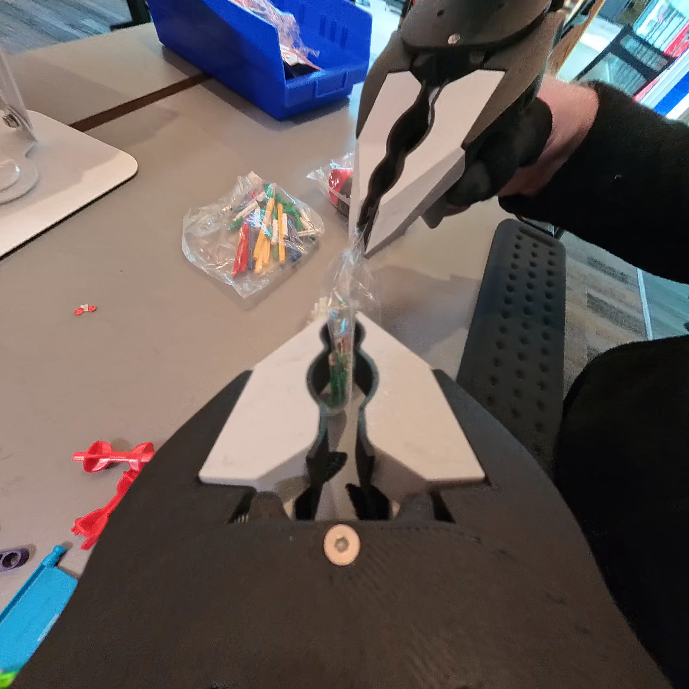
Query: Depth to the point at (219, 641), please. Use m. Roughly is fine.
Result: 0.04 m
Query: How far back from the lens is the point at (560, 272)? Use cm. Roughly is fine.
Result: 37 cm
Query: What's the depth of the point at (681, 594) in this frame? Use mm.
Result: 129 mm
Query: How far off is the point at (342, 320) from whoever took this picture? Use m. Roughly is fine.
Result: 0.12 m
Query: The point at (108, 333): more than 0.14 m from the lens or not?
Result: yes
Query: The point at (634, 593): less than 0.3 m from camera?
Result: yes
